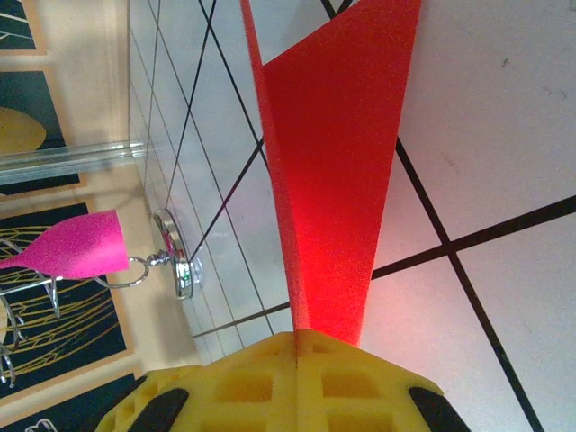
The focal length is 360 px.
The photo places the point at (331,112) at a depth of 14.5 cm.
From the camera's viewpoint, the closer of the point at (160,162) and the point at (380,149) is the point at (380,149).
The range from the camera to the point at (248,128) is 23.6 cm.
In the comparison between the point at (331,372) and the point at (47,248), the closer to the camera is the point at (331,372).
